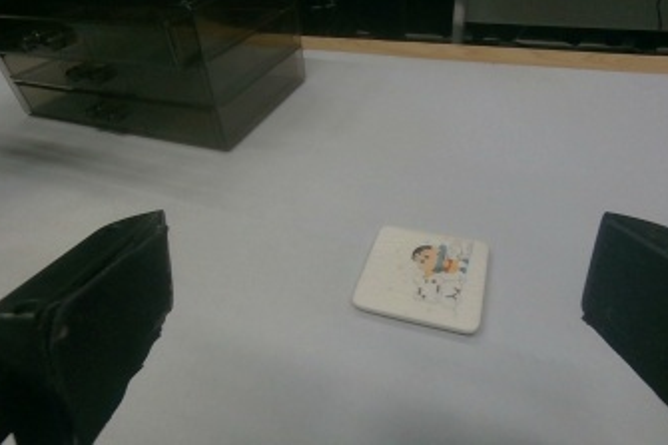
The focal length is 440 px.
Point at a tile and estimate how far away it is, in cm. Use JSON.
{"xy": [421, 278], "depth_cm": 21.1}
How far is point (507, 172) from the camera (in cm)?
27.9
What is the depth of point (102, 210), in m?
0.284
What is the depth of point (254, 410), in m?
0.173
